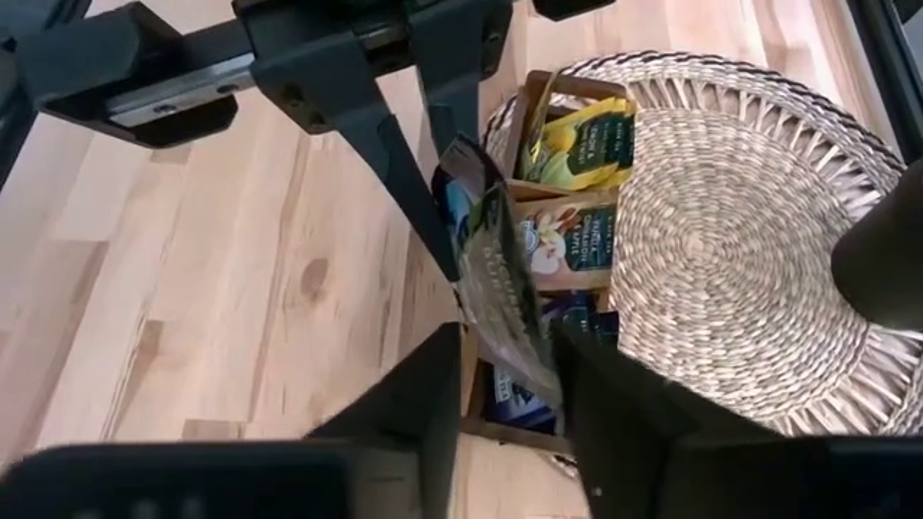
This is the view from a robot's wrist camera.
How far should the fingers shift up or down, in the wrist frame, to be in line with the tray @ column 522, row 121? 1.3 inches up
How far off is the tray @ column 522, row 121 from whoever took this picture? approximately 12.8 inches
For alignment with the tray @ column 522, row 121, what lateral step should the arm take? 1.0 inches to the right
